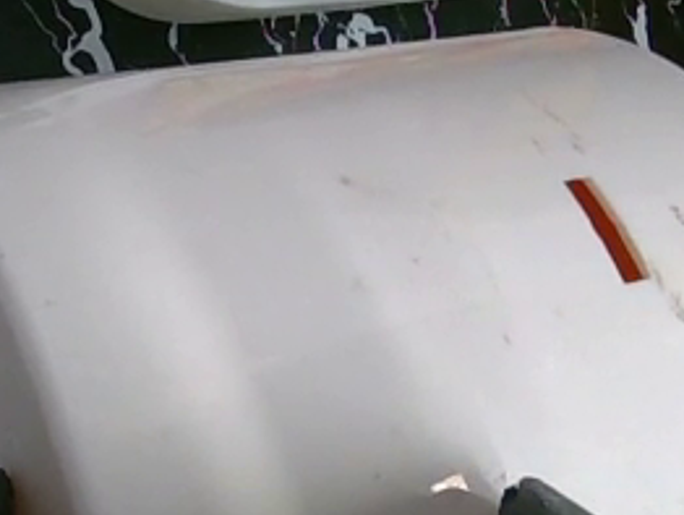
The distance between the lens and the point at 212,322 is 5.5 in.
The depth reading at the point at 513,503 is 5.6 in.
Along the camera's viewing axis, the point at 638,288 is 7.2 in out.
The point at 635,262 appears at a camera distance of 7.3 in.
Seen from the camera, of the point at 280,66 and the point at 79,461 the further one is the point at 280,66.
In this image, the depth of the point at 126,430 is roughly 5.0 in.
